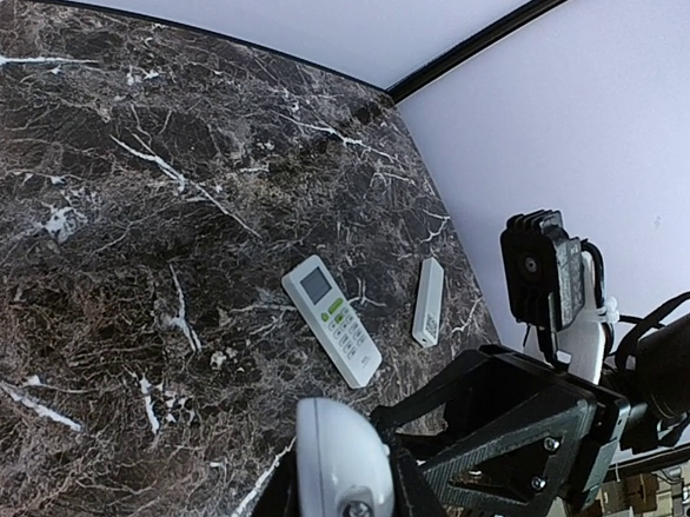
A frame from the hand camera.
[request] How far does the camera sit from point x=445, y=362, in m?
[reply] 0.572 metres
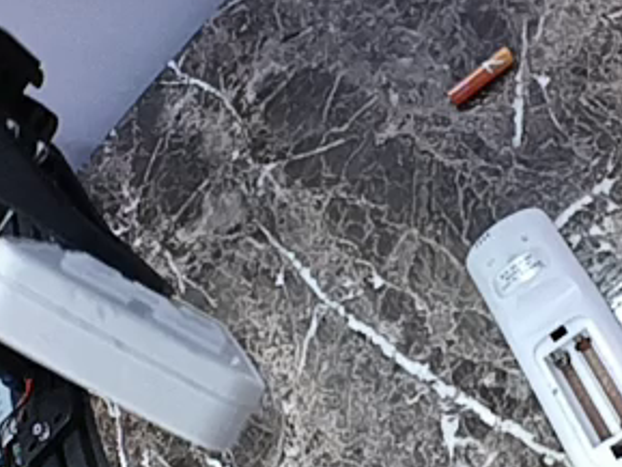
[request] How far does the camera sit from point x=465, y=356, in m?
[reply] 0.334 metres
